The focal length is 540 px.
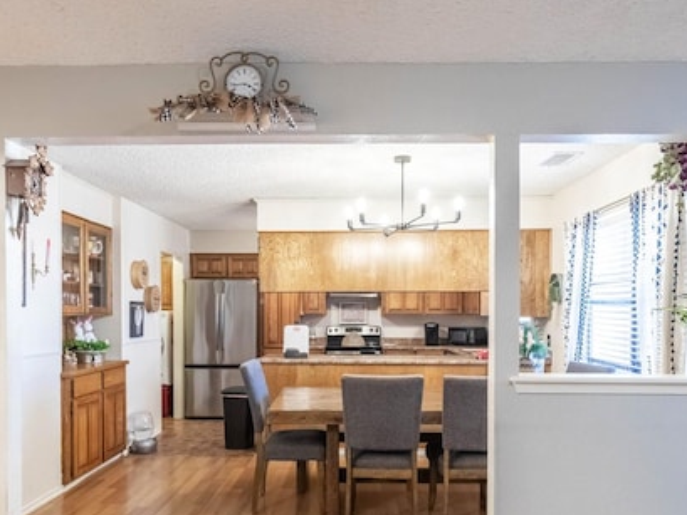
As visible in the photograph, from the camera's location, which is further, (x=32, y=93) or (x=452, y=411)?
(x=452, y=411)

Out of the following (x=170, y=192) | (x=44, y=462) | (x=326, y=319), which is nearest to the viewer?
(x=44, y=462)

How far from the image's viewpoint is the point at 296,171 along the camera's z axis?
14.8 feet

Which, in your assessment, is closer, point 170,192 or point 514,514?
point 514,514

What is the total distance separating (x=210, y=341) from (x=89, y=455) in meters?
2.29

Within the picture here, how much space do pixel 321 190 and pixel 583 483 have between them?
147 inches

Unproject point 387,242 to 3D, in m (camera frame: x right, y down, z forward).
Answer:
(0.48, -0.15, 5.75)

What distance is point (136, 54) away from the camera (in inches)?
95.7

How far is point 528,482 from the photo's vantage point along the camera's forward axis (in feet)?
7.22

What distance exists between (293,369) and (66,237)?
221cm

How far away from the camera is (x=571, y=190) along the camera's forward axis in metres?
4.98

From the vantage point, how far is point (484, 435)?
303cm

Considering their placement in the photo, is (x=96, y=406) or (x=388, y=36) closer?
(x=388, y=36)

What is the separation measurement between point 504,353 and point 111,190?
13.4 feet

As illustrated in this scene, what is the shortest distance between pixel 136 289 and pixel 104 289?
461mm

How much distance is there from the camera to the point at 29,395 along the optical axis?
3.74m

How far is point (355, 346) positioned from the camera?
19.6ft

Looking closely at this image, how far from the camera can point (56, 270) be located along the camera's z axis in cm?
425

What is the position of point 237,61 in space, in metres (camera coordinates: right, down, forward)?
(-0.44, -0.82, 2.38)

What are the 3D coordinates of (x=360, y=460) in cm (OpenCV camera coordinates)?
(10, 120, 310)

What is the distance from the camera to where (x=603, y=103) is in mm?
2284

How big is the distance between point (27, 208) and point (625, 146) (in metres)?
3.66

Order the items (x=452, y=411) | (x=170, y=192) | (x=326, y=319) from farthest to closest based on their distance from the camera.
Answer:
1. (x=326, y=319)
2. (x=170, y=192)
3. (x=452, y=411)
